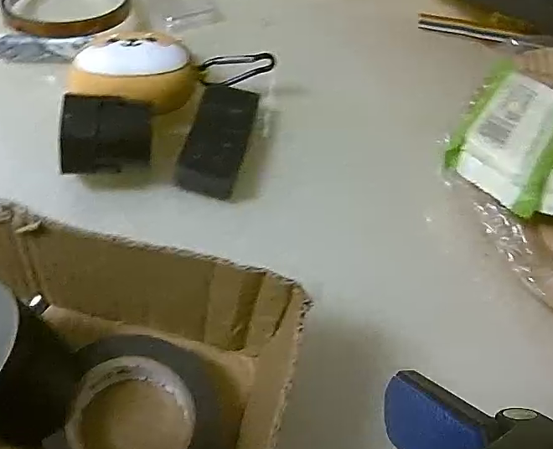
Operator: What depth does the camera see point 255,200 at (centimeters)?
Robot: About 33.0 cm
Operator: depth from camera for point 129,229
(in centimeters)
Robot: About 31.0 cm
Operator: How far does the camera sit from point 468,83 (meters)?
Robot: About 0.406 m
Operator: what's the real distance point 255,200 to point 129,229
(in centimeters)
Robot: About 6.8 cm
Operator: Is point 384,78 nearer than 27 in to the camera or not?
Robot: Yes
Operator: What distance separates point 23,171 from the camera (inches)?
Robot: About 12.6 in
